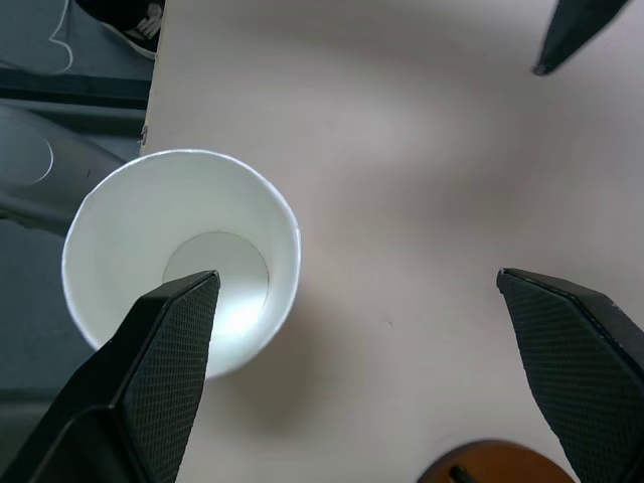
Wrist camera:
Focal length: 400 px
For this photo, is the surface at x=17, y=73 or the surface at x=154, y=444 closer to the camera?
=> surface at x=154, y=444
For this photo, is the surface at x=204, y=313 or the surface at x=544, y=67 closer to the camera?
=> surface at x=204, y=313
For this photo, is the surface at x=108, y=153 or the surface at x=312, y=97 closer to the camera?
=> surface at x=312, y=97
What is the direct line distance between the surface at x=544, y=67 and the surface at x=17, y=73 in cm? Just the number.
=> 111.7
